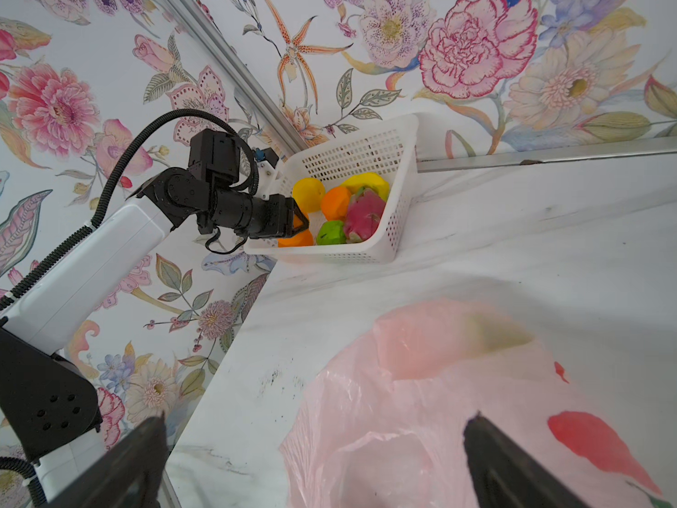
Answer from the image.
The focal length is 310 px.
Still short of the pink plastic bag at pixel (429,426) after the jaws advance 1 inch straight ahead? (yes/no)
Yes.

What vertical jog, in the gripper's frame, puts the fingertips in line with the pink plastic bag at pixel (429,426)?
In the gripper's frame, the vertical correction needed to align with the pink plastic bag at pixel (429,426) is 0.098 m down.

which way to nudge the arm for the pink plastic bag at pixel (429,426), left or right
Aligning the TCP with the pink plastic bag at pixel (429,426) requires a shift to the right.

